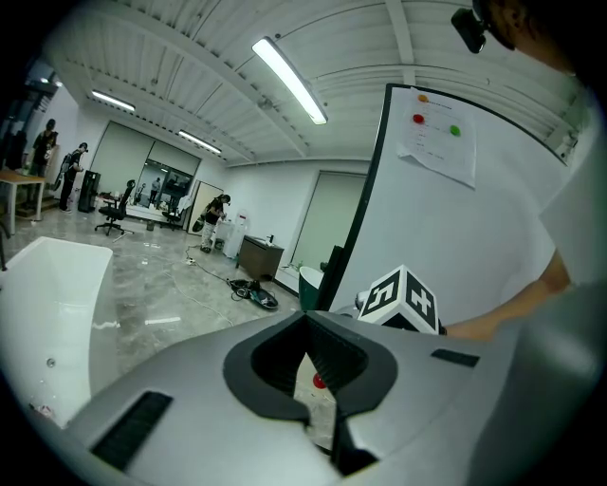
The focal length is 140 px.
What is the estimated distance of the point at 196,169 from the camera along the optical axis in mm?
4120

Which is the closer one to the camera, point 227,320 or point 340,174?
point 227,320

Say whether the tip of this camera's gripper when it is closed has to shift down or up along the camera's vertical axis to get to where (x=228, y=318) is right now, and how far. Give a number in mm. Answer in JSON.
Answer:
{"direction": "down", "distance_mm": 833}

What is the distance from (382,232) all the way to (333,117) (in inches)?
93.22

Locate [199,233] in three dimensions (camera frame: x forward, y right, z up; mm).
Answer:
(4231, -3532, 292)

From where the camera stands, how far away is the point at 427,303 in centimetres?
11.7

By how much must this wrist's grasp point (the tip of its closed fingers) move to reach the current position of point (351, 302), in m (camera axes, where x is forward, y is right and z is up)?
(0.193, 0.100, -0.083)

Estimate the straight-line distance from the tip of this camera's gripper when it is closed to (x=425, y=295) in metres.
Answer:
0.128

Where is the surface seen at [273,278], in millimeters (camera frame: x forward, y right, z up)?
(3030, -658, -786)

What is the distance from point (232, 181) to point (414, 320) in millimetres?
5528

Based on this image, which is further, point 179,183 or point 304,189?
point 179,183

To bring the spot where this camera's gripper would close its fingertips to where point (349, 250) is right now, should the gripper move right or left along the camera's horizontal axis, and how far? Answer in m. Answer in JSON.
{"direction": "right", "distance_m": 0.095}

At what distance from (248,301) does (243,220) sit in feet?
7.983

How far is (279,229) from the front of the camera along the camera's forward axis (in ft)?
10.668

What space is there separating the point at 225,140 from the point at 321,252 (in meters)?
3.772

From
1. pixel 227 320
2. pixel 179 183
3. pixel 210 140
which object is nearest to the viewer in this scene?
pixel 227 320

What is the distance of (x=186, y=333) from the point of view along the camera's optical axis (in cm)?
97.0

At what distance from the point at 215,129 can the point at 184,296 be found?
12.538 ft

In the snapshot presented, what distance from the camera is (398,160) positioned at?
0.913ft

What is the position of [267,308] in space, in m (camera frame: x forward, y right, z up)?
(1.947, -0.524, -0.971)

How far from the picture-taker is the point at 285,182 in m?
3.296

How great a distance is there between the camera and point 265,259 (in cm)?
273.2

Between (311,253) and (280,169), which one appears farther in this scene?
(280,169)

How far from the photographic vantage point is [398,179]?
27.8 cm

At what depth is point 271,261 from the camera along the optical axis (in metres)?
2.873

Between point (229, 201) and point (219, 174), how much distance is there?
231.2 cm

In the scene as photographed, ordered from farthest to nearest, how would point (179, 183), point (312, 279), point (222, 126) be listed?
1. point (179, 183)
2. point (222, 126)
3. point (312, 279)
